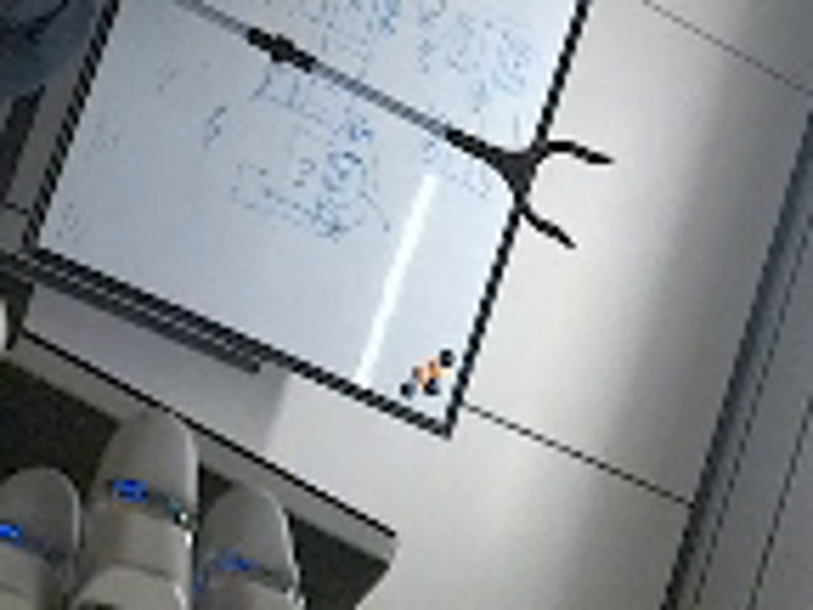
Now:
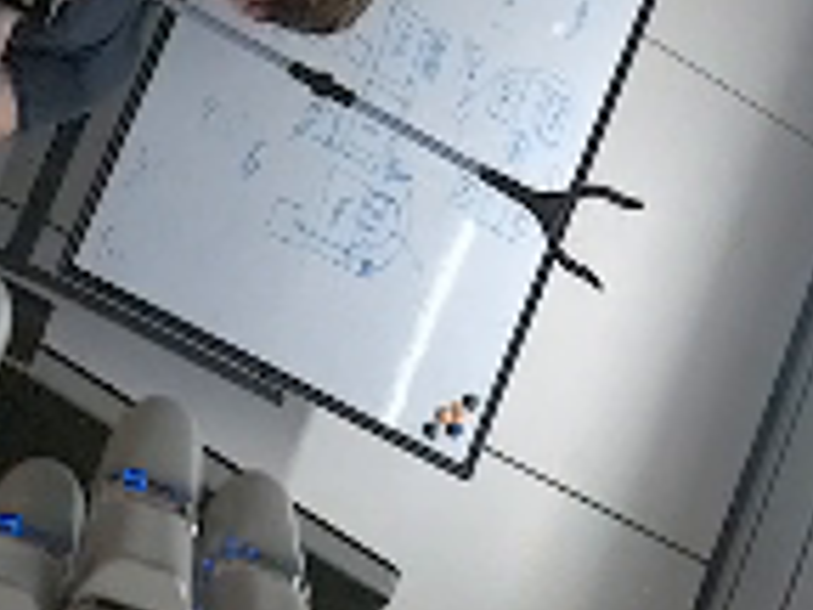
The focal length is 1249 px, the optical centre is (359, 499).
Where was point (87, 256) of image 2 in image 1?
[48, 236]
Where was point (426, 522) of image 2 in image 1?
[411, 482]
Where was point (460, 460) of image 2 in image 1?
[439, 419]
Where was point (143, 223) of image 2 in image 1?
[104, 197]
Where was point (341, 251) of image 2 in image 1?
[308, 214]
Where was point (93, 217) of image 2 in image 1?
[52, 195]
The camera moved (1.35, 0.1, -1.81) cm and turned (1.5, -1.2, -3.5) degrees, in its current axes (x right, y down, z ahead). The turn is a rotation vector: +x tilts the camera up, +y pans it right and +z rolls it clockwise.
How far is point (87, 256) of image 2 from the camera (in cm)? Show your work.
Match in image 1: (48, 236)
Lens distortion: small, but non-square pixels can throw off triangulation
Depth ~ 207.9 cm
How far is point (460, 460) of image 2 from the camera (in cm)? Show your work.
Match in image 1: (439, 419)
Lens distortion: small
With the camera's turn undone = (439, 419) rotated by (-1.5, 1.2, 3.5) degrees = (469, 457)
Parallax in x = 469 - 460 = 9 px, too small to triangulate
Depth ~ 227.9 cm
